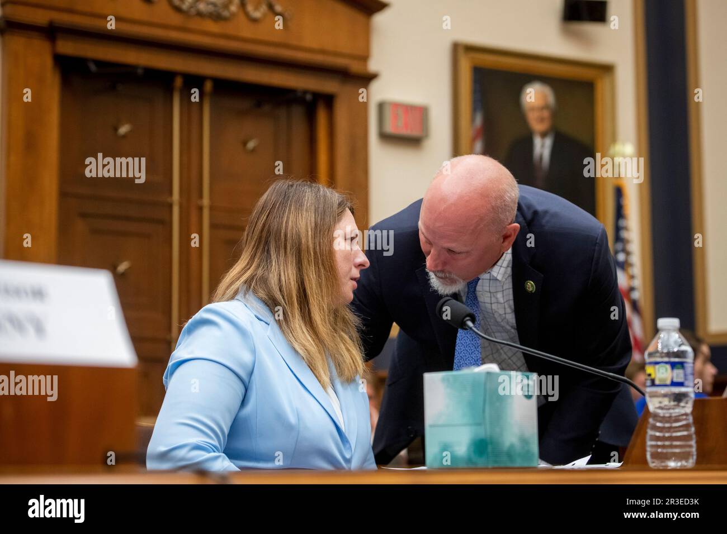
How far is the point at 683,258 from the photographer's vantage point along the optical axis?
27.1 feet

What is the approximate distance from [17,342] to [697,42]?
742 cm

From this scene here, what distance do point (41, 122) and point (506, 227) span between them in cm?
421

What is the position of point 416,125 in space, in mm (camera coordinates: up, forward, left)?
(1063, 7293, -396)

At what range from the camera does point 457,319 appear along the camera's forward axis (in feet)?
6.39

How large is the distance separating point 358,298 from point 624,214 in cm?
531

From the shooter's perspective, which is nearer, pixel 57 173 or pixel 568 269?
pixel 568 269

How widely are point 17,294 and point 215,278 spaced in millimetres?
4582

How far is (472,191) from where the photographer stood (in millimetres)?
2584

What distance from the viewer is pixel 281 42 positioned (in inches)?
272

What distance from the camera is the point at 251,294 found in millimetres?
2293

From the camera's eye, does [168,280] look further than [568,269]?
Yes

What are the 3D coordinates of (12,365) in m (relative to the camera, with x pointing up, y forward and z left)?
(-0.23, 2.22, 0.80)

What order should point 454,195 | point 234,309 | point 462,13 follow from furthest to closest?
1. point 462,13
2. point 454,195
3. point 234,309

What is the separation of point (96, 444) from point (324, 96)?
503 centimetres

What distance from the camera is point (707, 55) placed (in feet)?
27.3

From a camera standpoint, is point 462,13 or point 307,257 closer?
point 307,257

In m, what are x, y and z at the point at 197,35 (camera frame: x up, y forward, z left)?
(1.57, 6.58, 1.12)

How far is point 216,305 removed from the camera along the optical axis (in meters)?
2.15

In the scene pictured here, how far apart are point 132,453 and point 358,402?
0.81 metres

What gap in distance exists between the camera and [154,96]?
662cm

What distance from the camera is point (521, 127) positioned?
25.5 feet

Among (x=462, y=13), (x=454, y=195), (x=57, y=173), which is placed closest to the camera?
(x=454, y=195)
